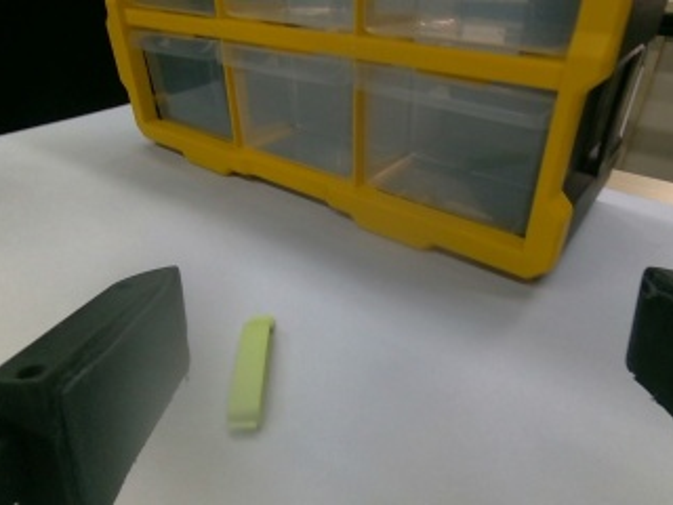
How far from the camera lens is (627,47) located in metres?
0.204

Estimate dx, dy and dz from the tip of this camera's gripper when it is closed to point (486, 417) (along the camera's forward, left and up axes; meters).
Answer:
(0.071, -0.046, -0.061)

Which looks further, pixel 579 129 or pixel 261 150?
pixel 261 150

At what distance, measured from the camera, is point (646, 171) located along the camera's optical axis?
1.293 metres

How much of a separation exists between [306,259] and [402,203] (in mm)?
71

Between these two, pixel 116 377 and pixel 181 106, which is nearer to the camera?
pixel 116 377

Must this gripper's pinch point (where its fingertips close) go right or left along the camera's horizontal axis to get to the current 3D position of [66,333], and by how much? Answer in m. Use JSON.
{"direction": "left", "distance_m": 0.055}

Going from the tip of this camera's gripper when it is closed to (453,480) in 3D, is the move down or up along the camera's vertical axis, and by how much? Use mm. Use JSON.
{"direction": "down", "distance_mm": 76}

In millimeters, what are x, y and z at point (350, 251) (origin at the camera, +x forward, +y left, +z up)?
(289, -9, 1)

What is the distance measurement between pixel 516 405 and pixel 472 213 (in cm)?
11.7

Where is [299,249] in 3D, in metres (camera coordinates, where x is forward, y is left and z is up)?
(0.293, 0.023, 0.002)

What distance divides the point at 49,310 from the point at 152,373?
0.683 ft

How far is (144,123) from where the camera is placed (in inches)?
17.16

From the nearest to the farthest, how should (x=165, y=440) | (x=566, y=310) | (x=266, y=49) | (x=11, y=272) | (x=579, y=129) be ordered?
(x=165, y=440)
(x=579, y=129)
(x=566, y=310)
(x=11, y=272)
(x=266, y=49)

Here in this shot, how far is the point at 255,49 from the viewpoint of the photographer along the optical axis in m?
0.311

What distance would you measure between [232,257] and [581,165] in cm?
21.5

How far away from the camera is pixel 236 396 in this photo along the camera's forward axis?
0.627ft

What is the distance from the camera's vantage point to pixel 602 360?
20.5 cm

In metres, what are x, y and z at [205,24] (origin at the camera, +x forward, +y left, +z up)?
(0.331, 0.093, 0.163)

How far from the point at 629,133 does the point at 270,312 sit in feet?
4.647

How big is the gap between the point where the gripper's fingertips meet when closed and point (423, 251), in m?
0.180

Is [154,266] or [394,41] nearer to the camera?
[394,41]

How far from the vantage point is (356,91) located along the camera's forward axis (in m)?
0.275

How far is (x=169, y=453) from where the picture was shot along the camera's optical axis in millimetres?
177

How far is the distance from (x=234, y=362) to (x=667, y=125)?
1448mm

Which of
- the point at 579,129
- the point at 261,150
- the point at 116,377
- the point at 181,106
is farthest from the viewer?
the point at 181,106

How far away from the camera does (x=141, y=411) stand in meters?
0.075
